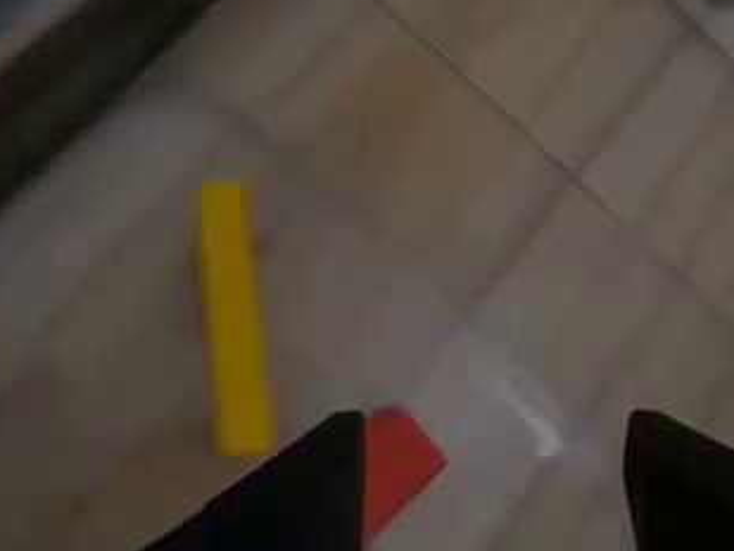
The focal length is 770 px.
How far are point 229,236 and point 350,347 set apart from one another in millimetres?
53

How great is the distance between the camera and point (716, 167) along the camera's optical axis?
28.9cm

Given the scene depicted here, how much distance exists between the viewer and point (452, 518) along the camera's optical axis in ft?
0.779

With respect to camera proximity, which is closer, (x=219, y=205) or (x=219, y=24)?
(x=219, y=205)

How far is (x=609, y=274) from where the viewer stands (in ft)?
0.882

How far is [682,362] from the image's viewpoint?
0.878ft

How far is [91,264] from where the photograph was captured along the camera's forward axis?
232 millimetres

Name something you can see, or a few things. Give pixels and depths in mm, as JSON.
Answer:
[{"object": "long yellow block", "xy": [229, 314], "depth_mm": 213}, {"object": "red block", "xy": [397, 469], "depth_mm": 219}]

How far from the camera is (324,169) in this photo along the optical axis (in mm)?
254

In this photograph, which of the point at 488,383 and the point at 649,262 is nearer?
the point at 488,383

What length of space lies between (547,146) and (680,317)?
7.9cm

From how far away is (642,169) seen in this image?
28.2 cm

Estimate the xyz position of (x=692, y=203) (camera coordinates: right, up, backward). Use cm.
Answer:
(12.3, 2.8, -28.3)

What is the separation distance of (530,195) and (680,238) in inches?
2.42

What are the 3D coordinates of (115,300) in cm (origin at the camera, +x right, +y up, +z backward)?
(-7.3, -0.8, -23.1)

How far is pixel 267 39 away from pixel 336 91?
28 millimetres

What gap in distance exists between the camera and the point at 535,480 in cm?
24.6
